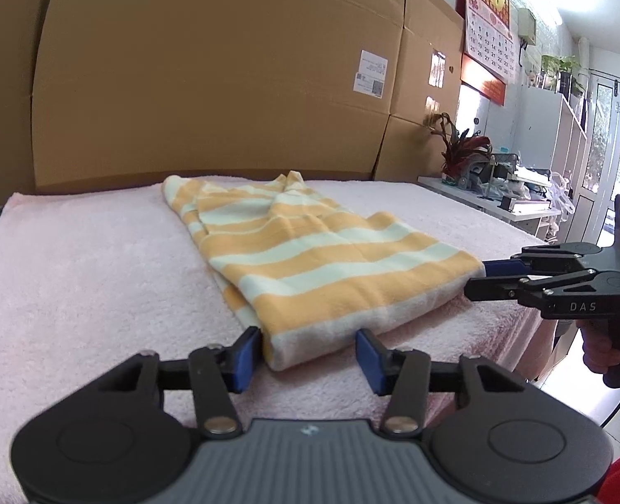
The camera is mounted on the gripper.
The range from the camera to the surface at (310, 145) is 22 in.
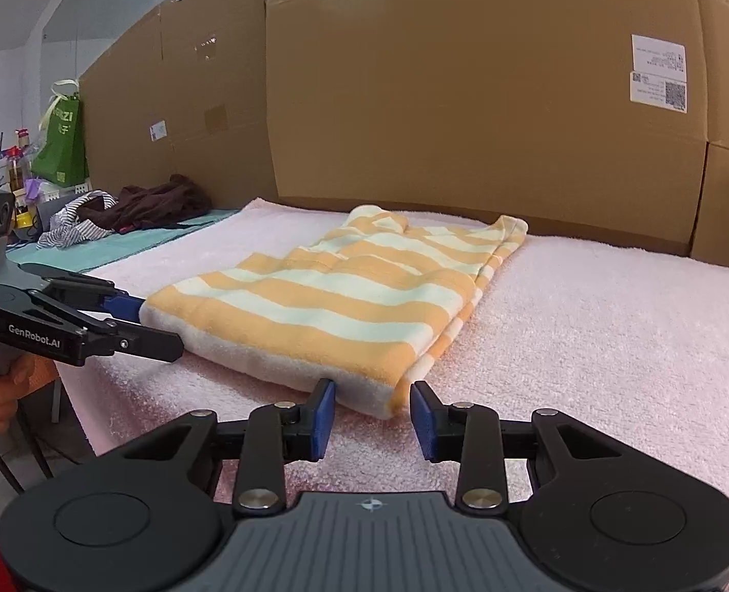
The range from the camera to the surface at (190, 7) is 23 in.
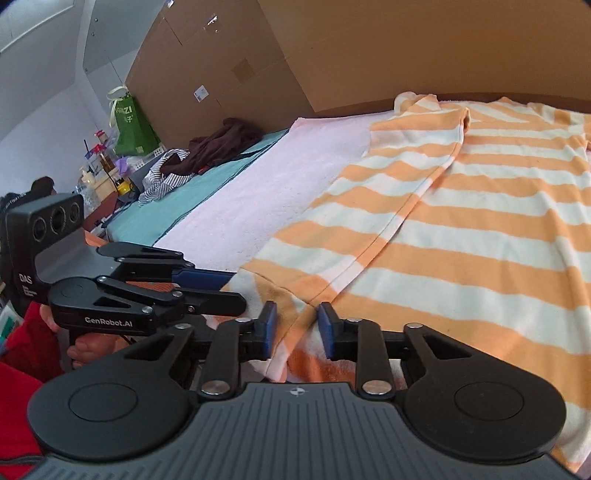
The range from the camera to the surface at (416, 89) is 15 in.
